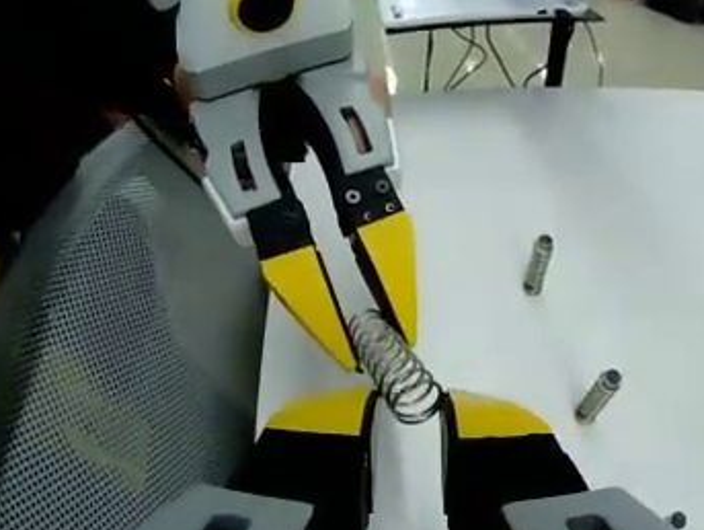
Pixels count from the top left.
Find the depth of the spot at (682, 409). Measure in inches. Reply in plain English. The estimated depth of the spot at (682, 409) from the camera is 9.5 inches.
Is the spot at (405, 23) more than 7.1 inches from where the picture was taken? yes
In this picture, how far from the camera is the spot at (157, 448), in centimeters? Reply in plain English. From where the picture was taken, the spot at (157, 448) is about 23.6 centimeters away.
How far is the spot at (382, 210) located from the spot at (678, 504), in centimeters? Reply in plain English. From the spot at (382, 210) to the spot at (678, 504) it is 27.8 centimeters.
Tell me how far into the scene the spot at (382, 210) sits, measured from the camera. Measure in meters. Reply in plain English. From the lens, the spot at (382, 210) is about 0.163 meters away.
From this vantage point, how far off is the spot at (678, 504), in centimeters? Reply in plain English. The spot at (678, 504) has a depth from the camera of 19.7 centimeters.
